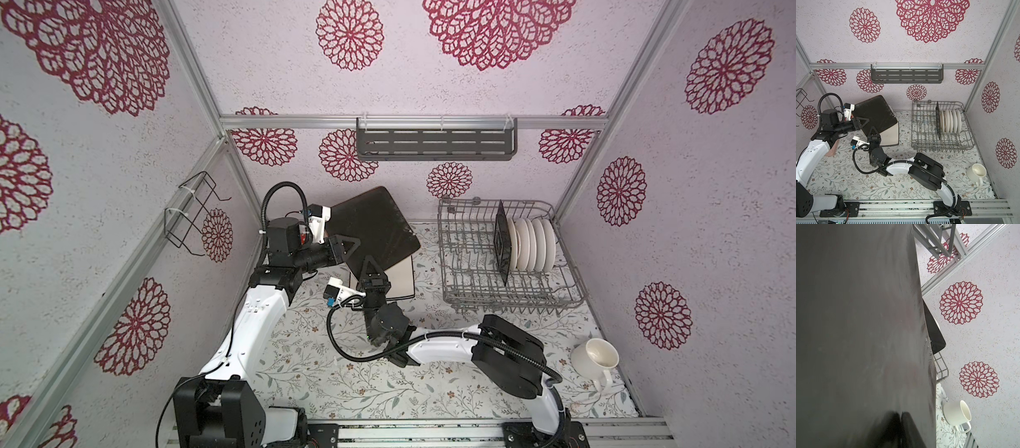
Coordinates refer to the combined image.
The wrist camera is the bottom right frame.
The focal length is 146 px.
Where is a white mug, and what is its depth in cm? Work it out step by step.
Pixel: (956, 412)
Edge pixels: (945, 419), (970, 415)
Span in the image = √((970 - 945)² + (419 - 415)²) = 25 px
Real span ≈ 11.3 cm
Depth = focal length × real span / span in the image = 146 × 11.3 / 25 = 66.0 cm
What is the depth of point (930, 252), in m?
0.468
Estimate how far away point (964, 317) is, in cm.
76.8
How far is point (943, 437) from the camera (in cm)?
60.0
